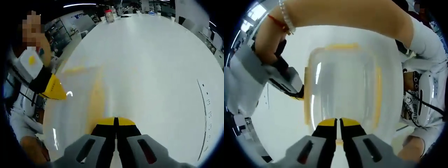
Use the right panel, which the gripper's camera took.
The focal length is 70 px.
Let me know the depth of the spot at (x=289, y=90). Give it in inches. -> 4.3 inches
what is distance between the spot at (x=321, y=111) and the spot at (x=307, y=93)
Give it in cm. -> 6.6 centimetres
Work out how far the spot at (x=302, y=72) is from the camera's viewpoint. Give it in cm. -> 21.4 centimetres
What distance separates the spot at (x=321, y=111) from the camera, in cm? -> 20.1 centimetres
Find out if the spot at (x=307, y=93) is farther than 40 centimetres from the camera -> No
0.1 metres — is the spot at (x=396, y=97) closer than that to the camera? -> No
